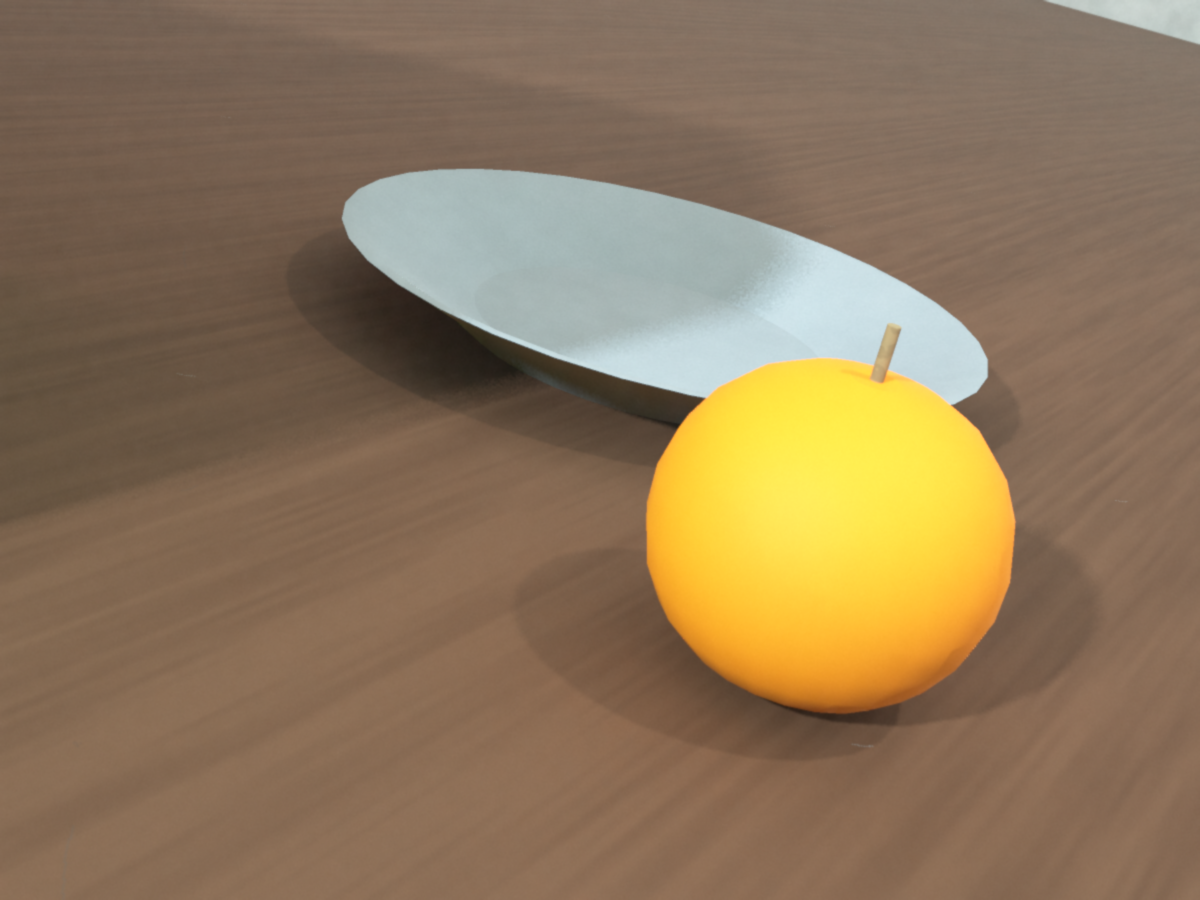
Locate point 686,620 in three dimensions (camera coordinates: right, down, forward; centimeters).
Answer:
(1.5, 2.9, 25.3)

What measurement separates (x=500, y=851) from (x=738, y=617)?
56 mm

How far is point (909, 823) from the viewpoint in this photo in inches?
9.58

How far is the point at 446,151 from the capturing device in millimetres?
585

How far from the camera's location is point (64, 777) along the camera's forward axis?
20.7 centimetres

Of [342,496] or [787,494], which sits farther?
[342,496]

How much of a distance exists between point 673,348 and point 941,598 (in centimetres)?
19.1

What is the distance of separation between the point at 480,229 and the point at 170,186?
9.8 cm

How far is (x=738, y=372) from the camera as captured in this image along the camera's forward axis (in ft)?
1.357

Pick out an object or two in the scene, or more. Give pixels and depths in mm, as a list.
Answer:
- plate (642, 288): 465 mm

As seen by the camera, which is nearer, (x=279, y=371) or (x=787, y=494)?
(x=787, y=494)

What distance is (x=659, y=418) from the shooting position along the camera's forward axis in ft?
1.237

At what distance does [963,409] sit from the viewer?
0.442 meters

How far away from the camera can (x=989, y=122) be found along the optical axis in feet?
3.305

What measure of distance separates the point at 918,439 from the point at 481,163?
369 mm

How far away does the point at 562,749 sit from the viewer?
9.45 inches

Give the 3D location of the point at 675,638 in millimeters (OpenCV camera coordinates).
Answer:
(14, 36, 280)

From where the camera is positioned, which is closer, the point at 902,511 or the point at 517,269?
the point at 902,511
